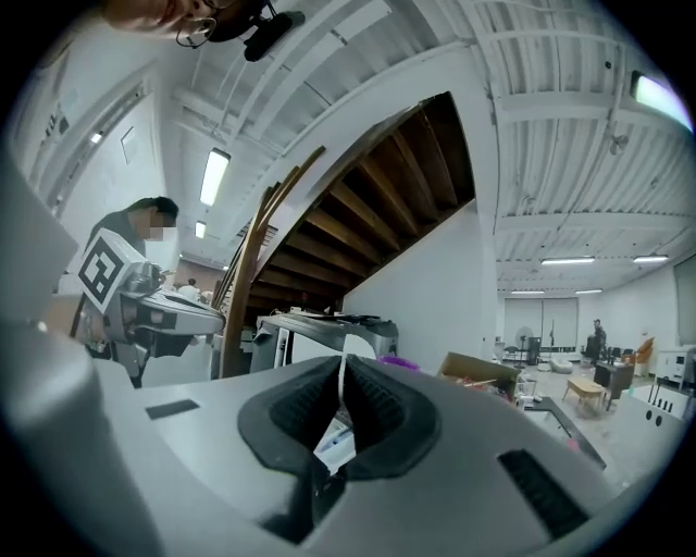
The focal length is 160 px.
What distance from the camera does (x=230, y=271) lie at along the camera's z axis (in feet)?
6.829

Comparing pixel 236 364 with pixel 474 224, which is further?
pixel 474 224

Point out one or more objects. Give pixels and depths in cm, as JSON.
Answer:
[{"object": "wooden staircase", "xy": [381, 180], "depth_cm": 115.2}]

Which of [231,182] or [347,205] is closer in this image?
[347,205]

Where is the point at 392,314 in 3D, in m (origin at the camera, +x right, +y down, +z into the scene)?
(0.517, 0.463, 1.904)

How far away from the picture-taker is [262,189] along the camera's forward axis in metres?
1.859

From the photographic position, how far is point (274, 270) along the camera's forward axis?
1663 millimetres

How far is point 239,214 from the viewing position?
2.488 meters

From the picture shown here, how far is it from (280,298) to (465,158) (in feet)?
8.146

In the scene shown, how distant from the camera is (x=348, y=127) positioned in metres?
0.933

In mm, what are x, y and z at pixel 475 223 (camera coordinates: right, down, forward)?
(1428, -596, 1529)

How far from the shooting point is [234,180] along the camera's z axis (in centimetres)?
176.1

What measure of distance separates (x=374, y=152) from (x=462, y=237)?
51.81 inches

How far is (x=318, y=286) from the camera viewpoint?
6.999 ft

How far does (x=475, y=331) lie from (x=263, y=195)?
2.691 meters

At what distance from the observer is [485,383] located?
790mm

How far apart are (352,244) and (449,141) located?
4.216 ft

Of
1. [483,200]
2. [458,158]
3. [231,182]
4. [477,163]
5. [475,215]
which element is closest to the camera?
[477,163]
